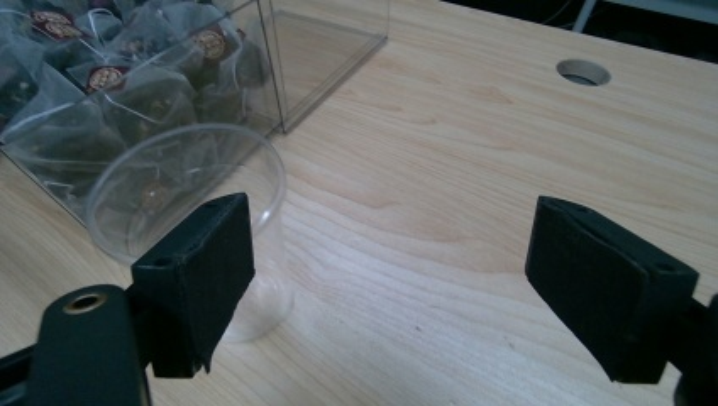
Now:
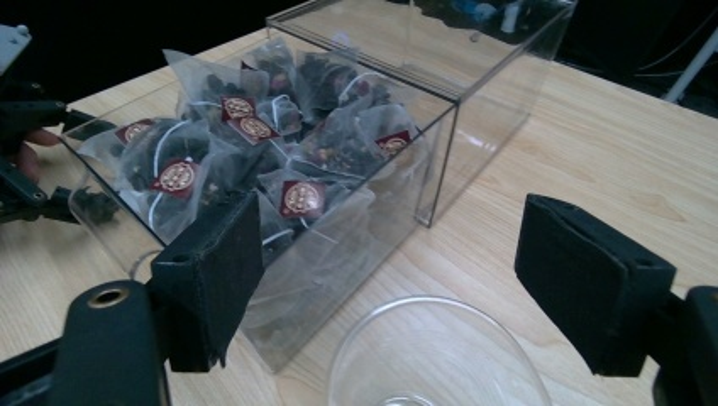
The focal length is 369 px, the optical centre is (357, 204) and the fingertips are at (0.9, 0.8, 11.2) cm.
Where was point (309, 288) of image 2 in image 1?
[134, 166]
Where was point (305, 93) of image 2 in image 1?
[128, 9]
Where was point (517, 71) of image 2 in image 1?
out of view
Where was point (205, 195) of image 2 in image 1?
[15, 93]
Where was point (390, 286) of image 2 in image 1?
[247, 185]
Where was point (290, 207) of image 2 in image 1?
[93, 86]
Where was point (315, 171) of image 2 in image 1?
[126, 62]
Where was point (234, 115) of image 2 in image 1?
[41, 21]
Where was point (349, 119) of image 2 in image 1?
[152, 12]
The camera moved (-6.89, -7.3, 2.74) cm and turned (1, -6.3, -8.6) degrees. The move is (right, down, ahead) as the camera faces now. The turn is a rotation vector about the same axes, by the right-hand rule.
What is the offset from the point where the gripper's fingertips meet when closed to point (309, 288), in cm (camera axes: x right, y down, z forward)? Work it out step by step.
In image 1: (134, 166)
Lens distortion: small
Corrected for the turn = (134, 166) rotated by (-1, 6.3, 8.6) degrees = (193, 146)
Shift in y = 146 − 288 = -142 px
Pixels from centre = 146 − 204 = -58 px
Depth = (focal length × move down − pixels from centre × move ahead) / shift = (369 × (-7.3) − (-58) × 2.74) / (-142) = (-2693.7 − (-158.92)) / (-142) = -2534.78 / (-142) = 17.9 cm
Right of the camera = (x − centre x) × depth / focal length = (309 − 357) × 17.9 / 369 = -2.3 cm
Down from the camera = (y − centre y) × depth / focal length = (288 − 204) × 17.9 / 369 = 4.1 cm
From the fingertips = (right, down, depth) − fingertips = (-2.3, 4.1, 17.9) − (0.9, 0.8, 11.2) = (-3.2, 3.3, 6.7) cm
Between the fingers? no
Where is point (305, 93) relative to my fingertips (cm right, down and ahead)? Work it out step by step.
In image 1: (128, 9)
Lens distortion: small
Corrected for the turn = (128, 9) rotated by (-1, 6.3, 8.6) degrees = (211, 0)
Shift in x = 211 − 305 = -94 px
Pixels from centre = 211 − 357 = -146 px
Depth = (focal length × move right − pixels from centre × move ahead) / shift = (369 × (-6.89) − (-146) × 2.74) / (-94) = (-2542.41 − (-400.04)) / (-94) = -2142.37 / (-94) = 22.8 cm
Right of the camera = (x − centre x) × depth / focal length = (305 − 357) × 22.8 / 369 = -3.2 cm
Down from the camera = (y − centre y) × depth / focal length = (93 − 204) × 22.8 / 369 = -6.9 cm
From the fingertips = (right, down, depth) − fingertips = (-3.2, -6.9, 22.8) − (0.9, 0.8, 11.2) = (-4.1, -7.7, 11.6) cm
Between the fingers? no
